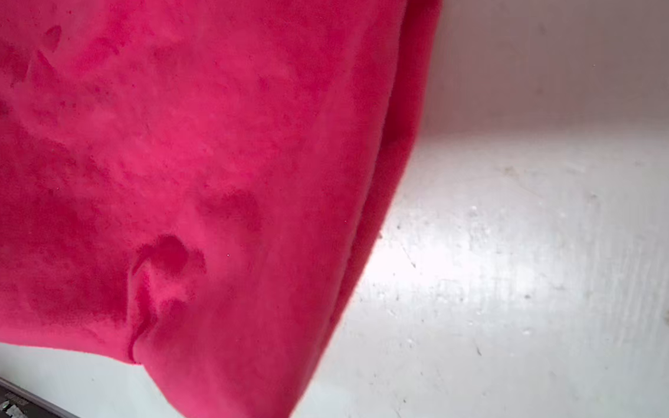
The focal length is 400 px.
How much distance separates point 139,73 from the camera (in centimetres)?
16.6

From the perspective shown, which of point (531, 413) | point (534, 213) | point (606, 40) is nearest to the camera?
point (606, 40)

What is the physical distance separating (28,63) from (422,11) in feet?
0.64

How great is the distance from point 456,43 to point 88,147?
0.17 metres

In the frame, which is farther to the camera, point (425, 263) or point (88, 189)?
point (88, 189)

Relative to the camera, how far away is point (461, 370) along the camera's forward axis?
0.18 metres

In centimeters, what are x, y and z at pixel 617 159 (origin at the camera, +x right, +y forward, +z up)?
(8.1, 13.3, 1.3)

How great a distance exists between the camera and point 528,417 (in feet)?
0.56

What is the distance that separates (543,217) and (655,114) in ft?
0.12

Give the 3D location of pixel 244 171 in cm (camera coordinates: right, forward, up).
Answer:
(-3.9, 16.3, 1.5)

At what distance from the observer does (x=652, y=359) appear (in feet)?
0.49

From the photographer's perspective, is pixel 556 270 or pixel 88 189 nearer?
pixel 556 270

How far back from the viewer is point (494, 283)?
0.519 ft

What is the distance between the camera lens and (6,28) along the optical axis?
0.18 m

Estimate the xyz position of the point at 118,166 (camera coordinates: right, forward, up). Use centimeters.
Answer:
(-11.0, 18.5, 2.0)

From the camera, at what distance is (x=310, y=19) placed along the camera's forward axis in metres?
0.14

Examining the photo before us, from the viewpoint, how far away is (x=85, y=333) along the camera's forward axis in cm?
17.7

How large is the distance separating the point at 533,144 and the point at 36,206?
0.22 meters

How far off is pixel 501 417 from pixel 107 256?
0.19 metres

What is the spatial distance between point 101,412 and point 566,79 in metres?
0.40

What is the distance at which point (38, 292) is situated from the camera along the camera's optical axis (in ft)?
0.57

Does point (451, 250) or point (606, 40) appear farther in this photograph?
point (451, 250)

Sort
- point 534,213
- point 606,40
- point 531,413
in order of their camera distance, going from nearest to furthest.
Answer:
1. point 606,40
2. point 534,213
3. point 531,413
